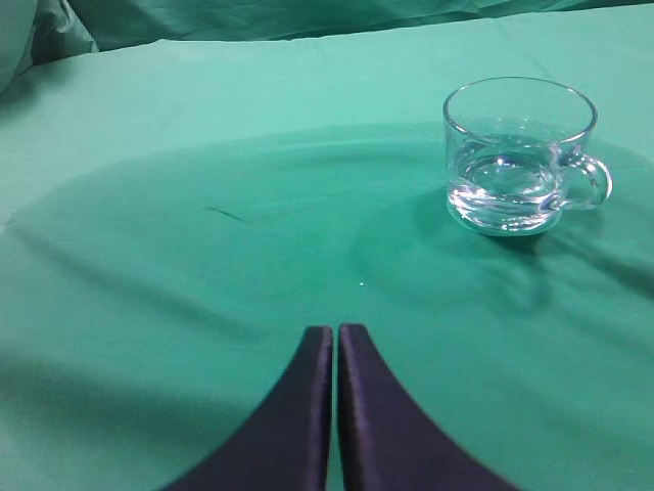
- Which object, the spot at (42, 92) or the spot at (275, 466), has more distance to the camera?
= spot at (42, 92)
- farther from camera: the spot at (180, 160) or the spot at (278, 455)?
= spot at (180, 160)
- Estimate the camera's range to the spot at (504, 435). (in cm) Leave out the unit.
= 23.2
- Range to the spot at (508, 280) (cm)? Leave out the unit.
= 30.4
- Tell me how far into the scene the spot at (343, 297) sits, measured from the camera. (in cm) Leave out the unit.
= 30.6
- Kindly provide the distance between the spot at (275, 466) and the spot at (508, 280). (in cm) Leave out the unit.
= 26.6
